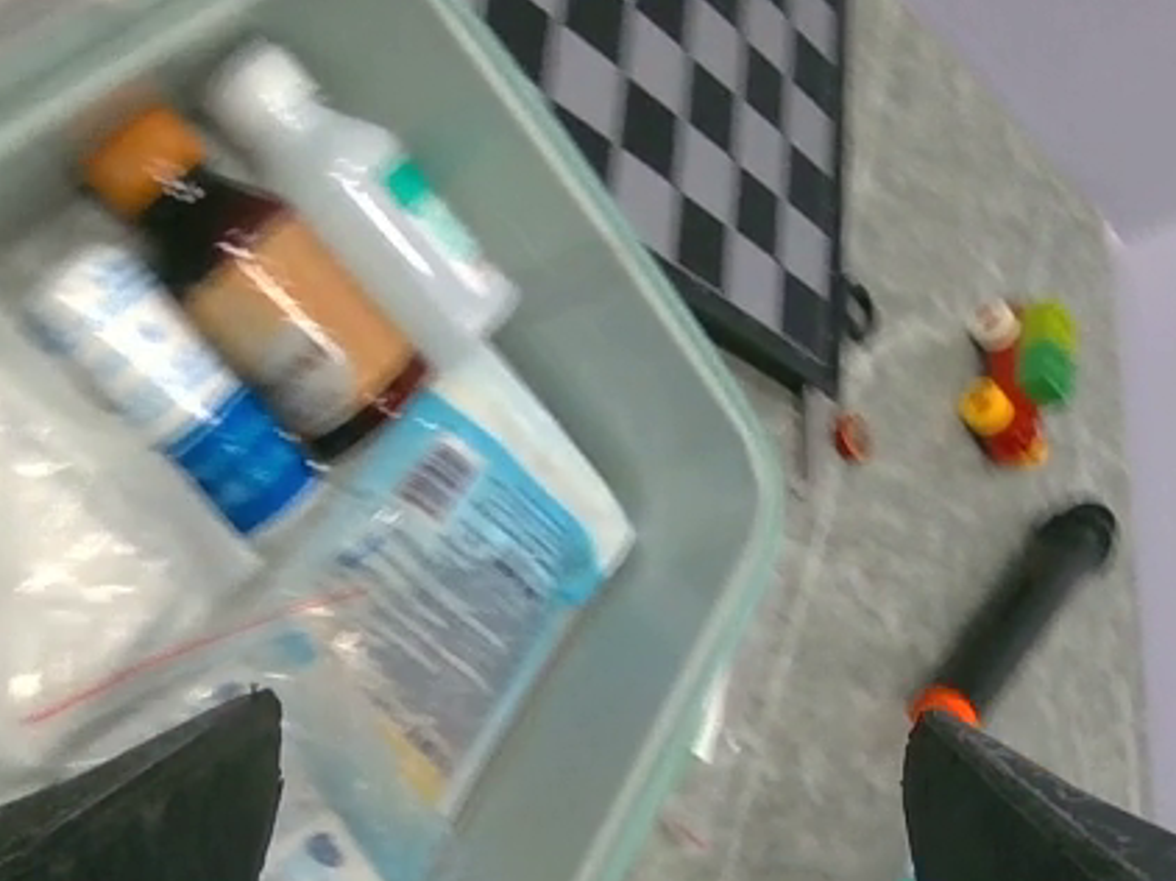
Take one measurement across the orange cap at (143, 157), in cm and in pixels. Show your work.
Actual size ≈ 3.0 cm
Edges: (98, 196), (186, 122)
Size in the image = √((186 - 98)² + (196 - 122)²) = 115 px
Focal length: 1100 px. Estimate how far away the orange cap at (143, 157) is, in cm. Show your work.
Distance from the camera = focal length × actual size / size in the image = 1100 × 3.0 / 115 = 28.7 cm
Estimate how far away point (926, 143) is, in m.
0.69
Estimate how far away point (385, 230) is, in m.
0.32
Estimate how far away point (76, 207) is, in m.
0.29
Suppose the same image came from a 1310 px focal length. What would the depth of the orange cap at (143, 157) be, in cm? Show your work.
Distance from the camera = focal length × actual size / size in the image = 1310 × 3.0 / 115 = 34.2 cm
